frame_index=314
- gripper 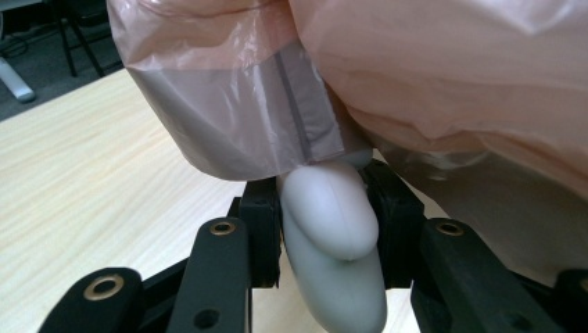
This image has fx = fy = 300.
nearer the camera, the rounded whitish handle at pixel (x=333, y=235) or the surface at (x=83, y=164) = The rounded whitish handle at pixel (x=333, y=235)
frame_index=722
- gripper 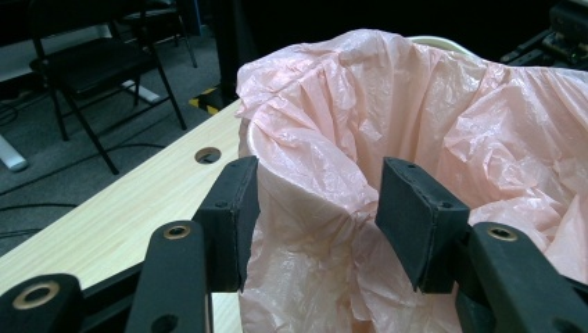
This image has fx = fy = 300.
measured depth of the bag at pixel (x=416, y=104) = 225 millimetres
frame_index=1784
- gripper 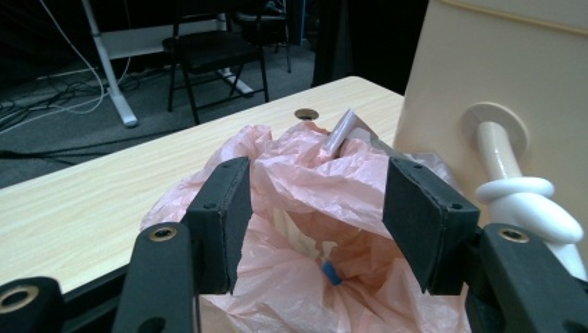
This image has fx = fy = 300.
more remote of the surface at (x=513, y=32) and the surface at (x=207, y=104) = The surface at (x=207, y=104)
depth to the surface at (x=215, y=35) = 1638 millimetres
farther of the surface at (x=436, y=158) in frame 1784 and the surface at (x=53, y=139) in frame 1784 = The surface at (x=53, y=139) in frame 1784
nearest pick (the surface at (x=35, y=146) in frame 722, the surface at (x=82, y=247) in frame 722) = The surface at (x=82, y=247) in frame 722
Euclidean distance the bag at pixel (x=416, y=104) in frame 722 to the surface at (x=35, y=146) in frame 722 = 1931 millimetres
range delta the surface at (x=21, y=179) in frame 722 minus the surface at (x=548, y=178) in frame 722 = 1192 millimetres
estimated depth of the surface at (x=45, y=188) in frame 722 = 1334 millimetres
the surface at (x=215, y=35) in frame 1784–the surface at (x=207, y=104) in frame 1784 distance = 395 millimetres
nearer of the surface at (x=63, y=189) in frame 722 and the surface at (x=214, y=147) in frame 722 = The surface at (x=214, y=147) in frame 722
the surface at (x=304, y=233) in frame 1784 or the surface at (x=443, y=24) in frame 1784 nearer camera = The surface at (x=443, y=24) in frame 1784
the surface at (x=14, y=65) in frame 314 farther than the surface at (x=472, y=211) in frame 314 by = 1492 millimetres
